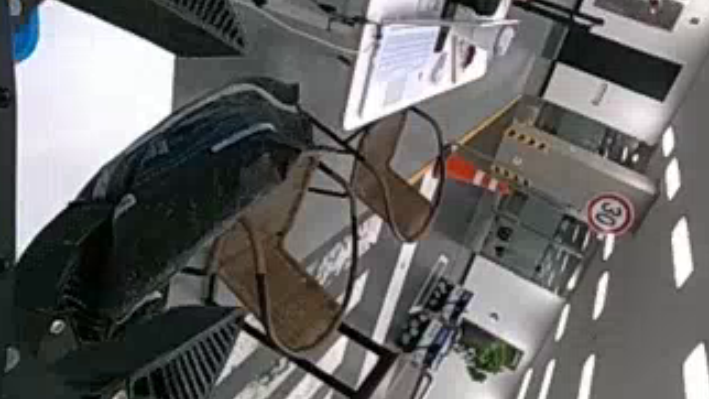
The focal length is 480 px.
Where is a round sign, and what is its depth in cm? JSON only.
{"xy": [608, 208], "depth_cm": 493.7}
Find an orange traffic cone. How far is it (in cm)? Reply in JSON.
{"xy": [463, 170], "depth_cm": 493.1}
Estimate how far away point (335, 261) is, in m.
3.515
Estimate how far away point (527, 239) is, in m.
10.995
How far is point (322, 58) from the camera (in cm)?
227.2
